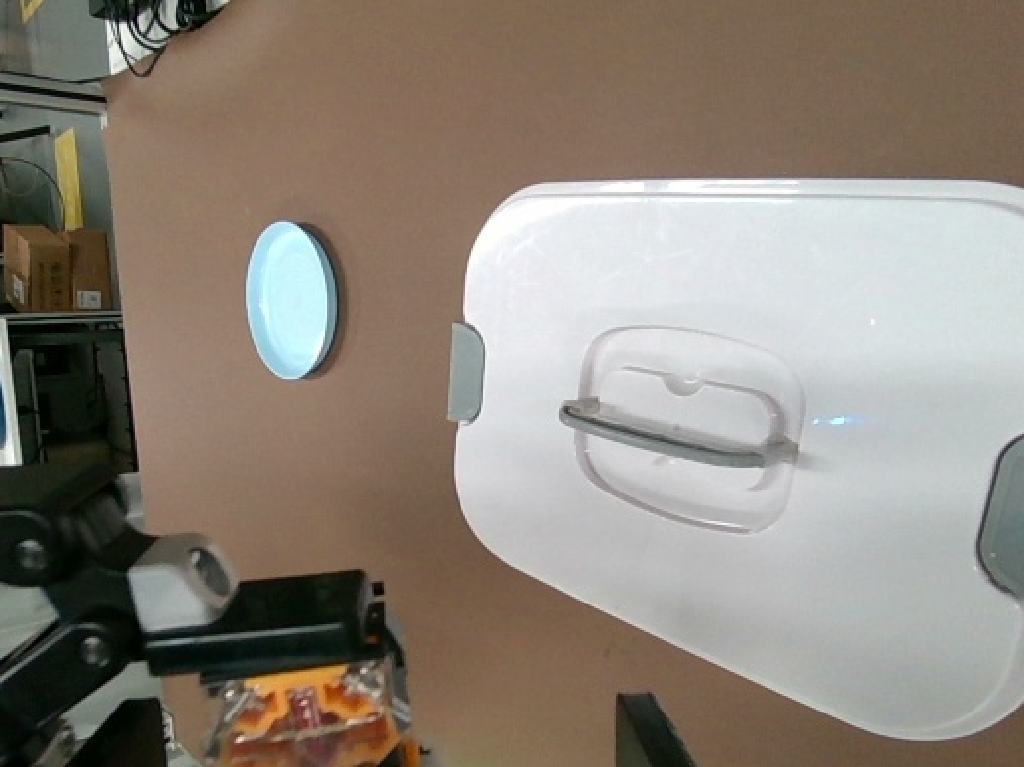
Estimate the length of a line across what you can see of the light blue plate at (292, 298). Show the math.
Physical size ≈ 18.6 cm
Opposite edges: (291, 222), (291, 377)
Apparent size = 377 - 222 = 155 px
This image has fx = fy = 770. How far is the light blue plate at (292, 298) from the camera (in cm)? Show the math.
Depth = focal length × physical size / apparent size = 770 × 18.6 / 155 = 92.4 cm
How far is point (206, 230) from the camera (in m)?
1.092
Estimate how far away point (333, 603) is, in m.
0.103
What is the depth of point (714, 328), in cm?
37.2
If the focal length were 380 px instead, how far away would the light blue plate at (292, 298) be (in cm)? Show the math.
Depth = focal length × physical size / apparent size = 380 × 18.6 / 155 = 45.6 cm
